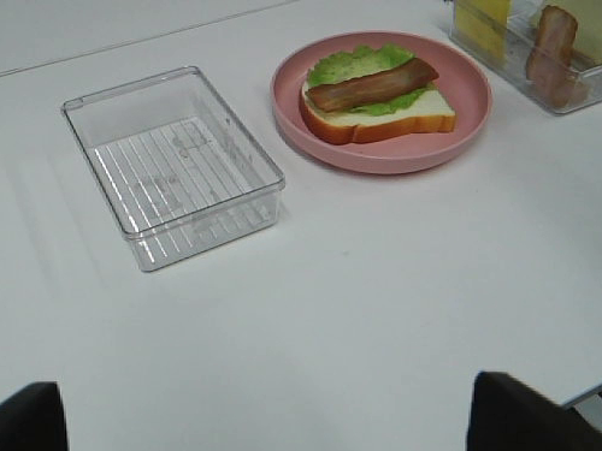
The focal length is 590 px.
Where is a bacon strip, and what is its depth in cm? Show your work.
Position in the image: (379, 87)
Endpoints: (315, 103), (434, 69)
Apparent span = sqrt((434 - 315)^2 + (103 - 69)^2) = 124 px
True span: about 12.6 cm
Depth = focal length * true span / apparent span = 590 * 12.6 / 124 = 60.0 cm
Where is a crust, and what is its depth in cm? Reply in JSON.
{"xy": [336, 135], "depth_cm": 55.3}
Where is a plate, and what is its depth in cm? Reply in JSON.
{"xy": [412, 153], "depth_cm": 54.8}
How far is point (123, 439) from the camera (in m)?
0.38
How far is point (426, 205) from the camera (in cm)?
51.2
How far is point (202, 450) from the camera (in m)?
0.37
